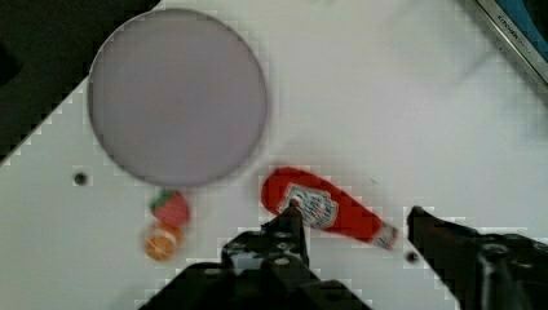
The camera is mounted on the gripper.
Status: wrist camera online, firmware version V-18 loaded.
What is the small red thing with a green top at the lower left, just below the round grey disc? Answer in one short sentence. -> It is a strawberry, probably a toy one.
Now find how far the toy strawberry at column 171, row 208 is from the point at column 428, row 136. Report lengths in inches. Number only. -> 14.3
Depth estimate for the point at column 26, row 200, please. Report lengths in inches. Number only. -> 21.0
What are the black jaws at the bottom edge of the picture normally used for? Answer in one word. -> Gripping
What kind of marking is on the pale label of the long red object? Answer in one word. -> Lettering
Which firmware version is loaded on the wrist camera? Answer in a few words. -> Version V-18
